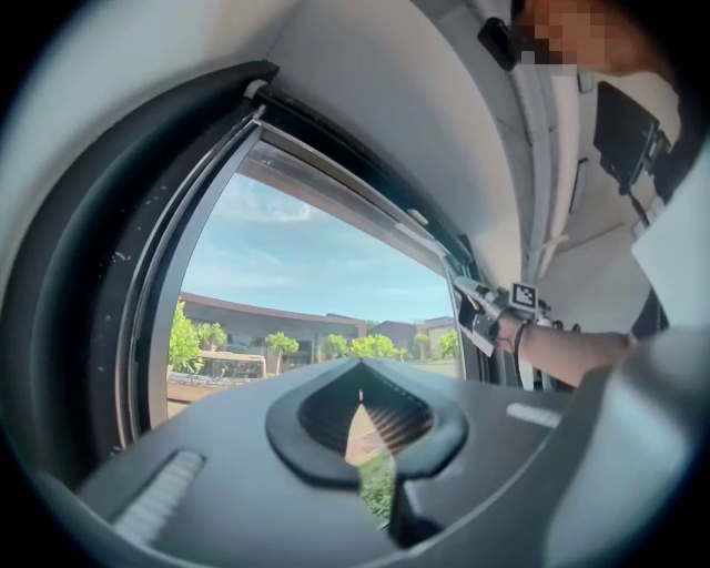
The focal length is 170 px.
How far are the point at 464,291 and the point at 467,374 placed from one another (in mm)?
382

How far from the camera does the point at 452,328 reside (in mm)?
564

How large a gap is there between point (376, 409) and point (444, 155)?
52.1 cm

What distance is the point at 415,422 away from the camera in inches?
2.40

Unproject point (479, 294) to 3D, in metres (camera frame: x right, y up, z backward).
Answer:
(0.270, -0.029, -0.318)

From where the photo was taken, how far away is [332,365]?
0.306 ft

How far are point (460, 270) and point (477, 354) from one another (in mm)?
335

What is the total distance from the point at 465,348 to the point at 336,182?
0.681 metres

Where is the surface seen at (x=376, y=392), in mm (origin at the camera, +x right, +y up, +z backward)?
(12, -65, -87)

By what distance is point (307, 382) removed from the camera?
2.88 inches

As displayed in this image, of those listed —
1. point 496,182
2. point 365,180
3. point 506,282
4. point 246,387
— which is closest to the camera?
point 246,387

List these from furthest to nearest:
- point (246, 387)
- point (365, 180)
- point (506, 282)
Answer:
point (506, 282), point (365, 180), point (246, 387)

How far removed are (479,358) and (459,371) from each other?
0.086m

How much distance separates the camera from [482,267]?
0.939 metres

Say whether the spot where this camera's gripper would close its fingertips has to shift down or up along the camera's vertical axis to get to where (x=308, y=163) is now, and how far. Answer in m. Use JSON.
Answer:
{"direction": "up", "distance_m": 0.296}

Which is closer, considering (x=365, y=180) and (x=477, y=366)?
(x=365, y=180)

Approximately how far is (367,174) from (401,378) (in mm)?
308

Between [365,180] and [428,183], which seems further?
[428,183]

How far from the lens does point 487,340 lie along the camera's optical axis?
30.0cm

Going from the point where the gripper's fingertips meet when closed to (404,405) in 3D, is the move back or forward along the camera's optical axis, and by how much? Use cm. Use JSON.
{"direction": "back", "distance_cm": 4.2}

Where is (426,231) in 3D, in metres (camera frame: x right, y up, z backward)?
(0.184, 0.131, -0.411)

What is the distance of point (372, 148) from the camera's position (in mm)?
338

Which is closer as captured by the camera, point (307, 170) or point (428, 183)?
point (307, 170)

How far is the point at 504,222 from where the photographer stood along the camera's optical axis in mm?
544

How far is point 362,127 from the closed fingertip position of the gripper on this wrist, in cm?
43.3

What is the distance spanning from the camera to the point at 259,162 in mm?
239

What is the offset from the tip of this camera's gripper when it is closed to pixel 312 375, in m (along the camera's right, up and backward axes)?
(-0.031, 0.004, 0.030)
